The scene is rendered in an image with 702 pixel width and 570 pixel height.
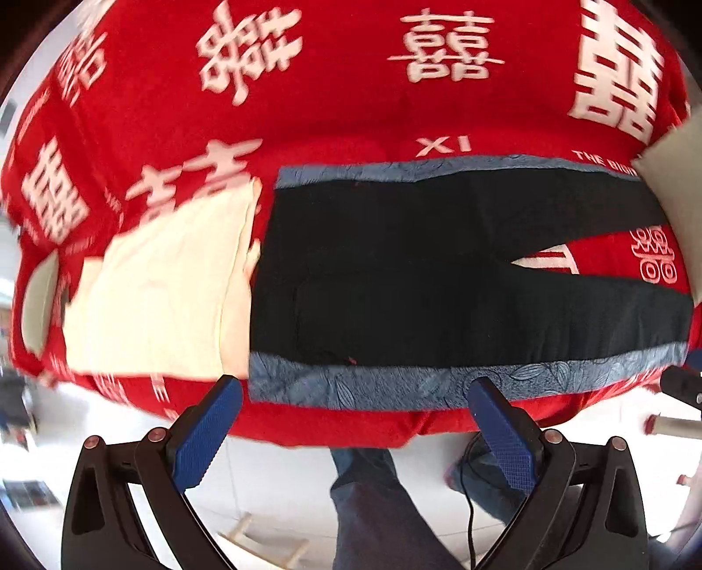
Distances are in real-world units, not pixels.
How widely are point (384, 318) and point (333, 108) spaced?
392 mm

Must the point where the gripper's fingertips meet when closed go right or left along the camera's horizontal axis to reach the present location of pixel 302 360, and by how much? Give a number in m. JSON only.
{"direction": "left", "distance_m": 0.067}

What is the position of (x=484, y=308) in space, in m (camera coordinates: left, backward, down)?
(-0.160, -0.310, 0.014)

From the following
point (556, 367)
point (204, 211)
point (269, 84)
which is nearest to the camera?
point (556, 367)

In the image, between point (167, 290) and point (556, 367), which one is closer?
point (556, 367)

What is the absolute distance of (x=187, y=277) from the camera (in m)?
0.409

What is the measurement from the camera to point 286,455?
770 mm

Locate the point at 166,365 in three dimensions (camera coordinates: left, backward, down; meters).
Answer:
(0.328, -0.380, 0.118)

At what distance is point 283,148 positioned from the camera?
1.602 feet

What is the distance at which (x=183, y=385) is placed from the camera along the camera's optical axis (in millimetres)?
378

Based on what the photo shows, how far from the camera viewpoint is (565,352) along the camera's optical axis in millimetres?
278

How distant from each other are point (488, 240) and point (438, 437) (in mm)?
630

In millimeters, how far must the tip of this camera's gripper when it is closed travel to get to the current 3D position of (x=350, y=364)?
205

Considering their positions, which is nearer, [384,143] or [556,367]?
[556,367]

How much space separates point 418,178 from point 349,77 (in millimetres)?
226

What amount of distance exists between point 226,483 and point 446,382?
950 mm

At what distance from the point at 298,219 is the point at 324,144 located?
20.2 centimetres

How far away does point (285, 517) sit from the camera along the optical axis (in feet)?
2.329

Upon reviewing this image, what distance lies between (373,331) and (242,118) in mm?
466

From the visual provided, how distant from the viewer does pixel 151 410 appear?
410 mm

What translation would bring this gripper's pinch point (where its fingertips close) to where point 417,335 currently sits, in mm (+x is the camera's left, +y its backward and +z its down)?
(-75, -193, 11)

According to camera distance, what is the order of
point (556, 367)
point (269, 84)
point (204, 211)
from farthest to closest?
point (204, 211) > point (269, 84) > point (556, 367)

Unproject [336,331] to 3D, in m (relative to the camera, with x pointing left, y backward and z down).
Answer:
(0.024, -0.338, 0.042)

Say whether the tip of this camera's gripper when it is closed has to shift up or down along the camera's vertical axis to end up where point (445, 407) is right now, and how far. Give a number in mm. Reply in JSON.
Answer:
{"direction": "down", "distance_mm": 104}

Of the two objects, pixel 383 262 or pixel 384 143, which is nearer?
pixel 383 262

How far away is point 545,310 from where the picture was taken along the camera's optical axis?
29.2cm

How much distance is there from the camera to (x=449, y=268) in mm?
334
